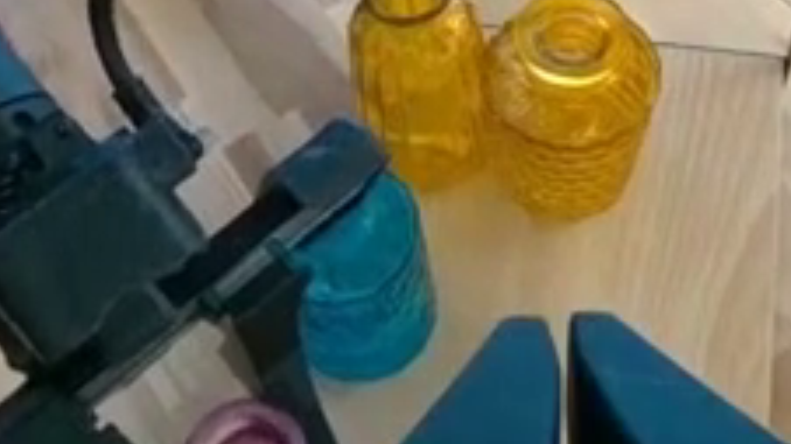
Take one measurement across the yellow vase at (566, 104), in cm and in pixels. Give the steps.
True size ≈ 6.5 cm
Edge pixels: (488, 104), (652, 104)
Size in pixels = 652 - 488 = 164 px
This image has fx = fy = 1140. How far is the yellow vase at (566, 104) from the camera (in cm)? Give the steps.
Depth = focal length × true size / size in pixels = 1140 × 6.5 / 164 = 45.2 cm
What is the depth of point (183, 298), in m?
0.320
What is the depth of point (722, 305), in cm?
48.5
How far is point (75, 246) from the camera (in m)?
0.272
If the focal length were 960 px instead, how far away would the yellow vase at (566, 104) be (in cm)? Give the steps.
Depth = focal length × true size / size in pixels = 960 × 6.5 / 164 = 38.0 cm
